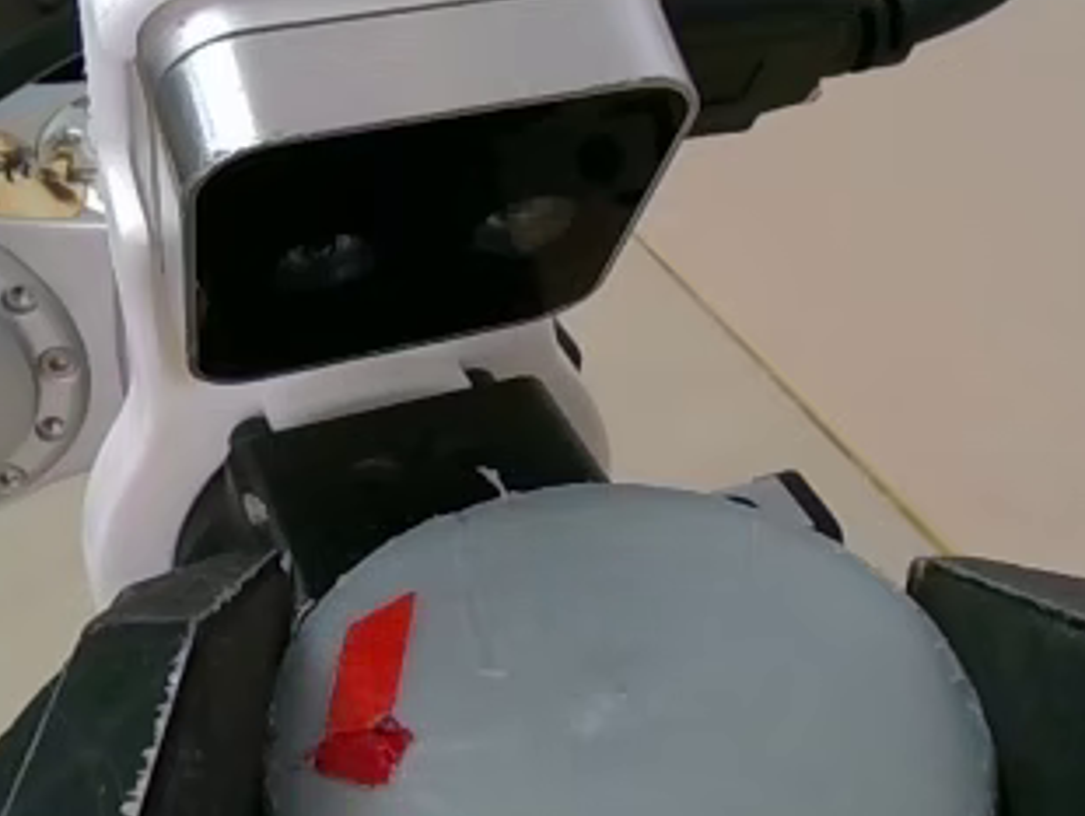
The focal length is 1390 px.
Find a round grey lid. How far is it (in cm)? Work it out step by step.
Location: (635, 775)
Opposite edges: (271, 807), (992, 807)
Size in the image = 992 - 271 = 721 px
Actual size ≈ 4.4 cm
Distance = focal length * actual size / size in the image = 1390 * 4.4 / 721 = 8.5 cm
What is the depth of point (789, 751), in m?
0.09
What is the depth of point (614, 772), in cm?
8.7
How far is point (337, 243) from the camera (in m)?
0.12
